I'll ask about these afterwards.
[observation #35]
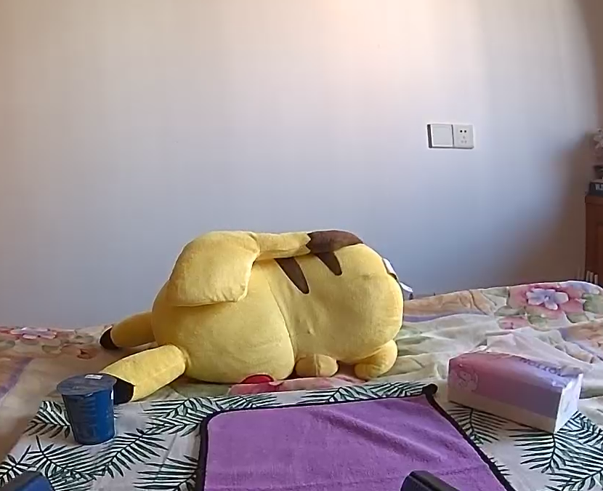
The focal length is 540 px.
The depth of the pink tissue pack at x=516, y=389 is 0.57 meters.
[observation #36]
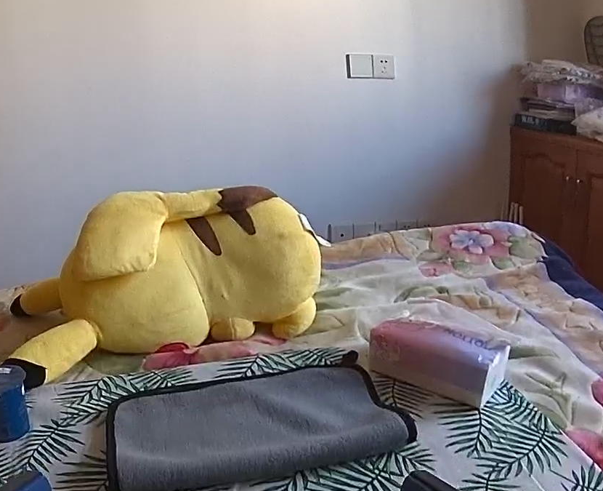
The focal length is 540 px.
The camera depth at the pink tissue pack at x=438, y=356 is 0.58 meters.
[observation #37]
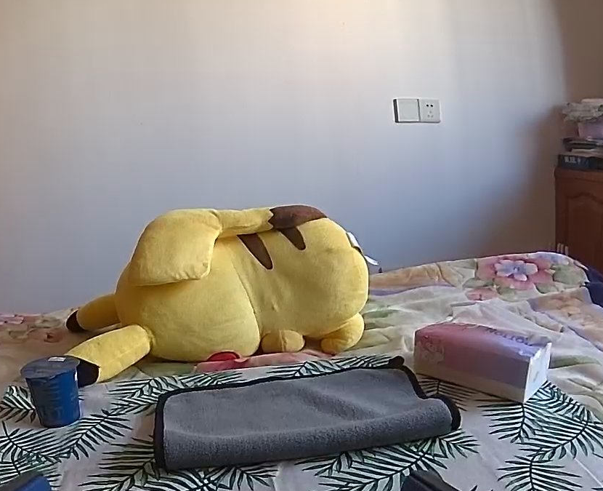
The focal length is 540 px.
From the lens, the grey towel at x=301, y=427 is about 0.50 meters away.
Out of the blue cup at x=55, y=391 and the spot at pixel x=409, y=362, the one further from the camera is the spot at pixel x=409, y=362.
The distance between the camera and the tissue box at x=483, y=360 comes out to 0.59 meters.
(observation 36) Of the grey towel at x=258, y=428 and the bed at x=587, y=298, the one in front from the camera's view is the grey towel.
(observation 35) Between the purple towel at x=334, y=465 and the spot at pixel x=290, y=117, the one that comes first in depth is the purple towel at x=334, y=465.
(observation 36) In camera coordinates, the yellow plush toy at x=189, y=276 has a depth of 0.74 meters.
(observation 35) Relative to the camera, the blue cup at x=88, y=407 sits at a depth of 0.53 meters.
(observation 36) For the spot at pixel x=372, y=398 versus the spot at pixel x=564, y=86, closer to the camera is the spot at pixel x=372, y=398.
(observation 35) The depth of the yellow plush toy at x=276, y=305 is 0.79 meters.
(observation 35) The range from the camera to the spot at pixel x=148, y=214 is 1.77 meters.
